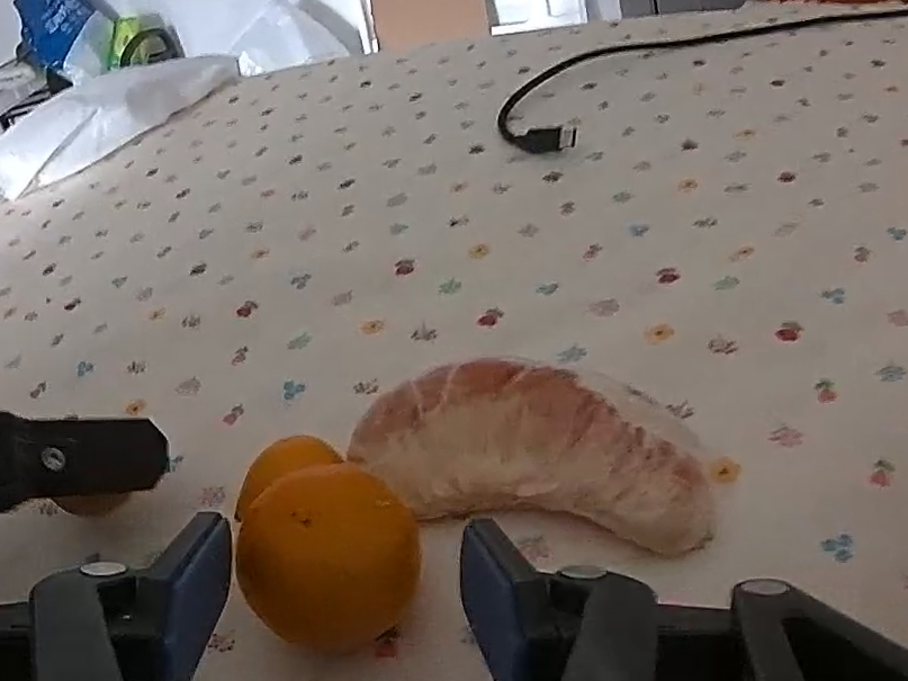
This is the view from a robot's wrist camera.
If the arm is centered on the peeled pomelo segment near (532,450) and needs to be centered on the orange near (329,556), does it move right or left in the camera view? Answer: left
If a sheet were pulled sideways across the picture so it covered the peeled pomelo segment near (532,450) before the orange near (329,556), which side would it come from, left or right? Answer: right
Sliding a ruler held flat across the picture from its top edge downward, which of the orange near (329,556) or the peeled pomelo segment near (532,450) does the ruler reach first? Answer: the peeled pomelo segment
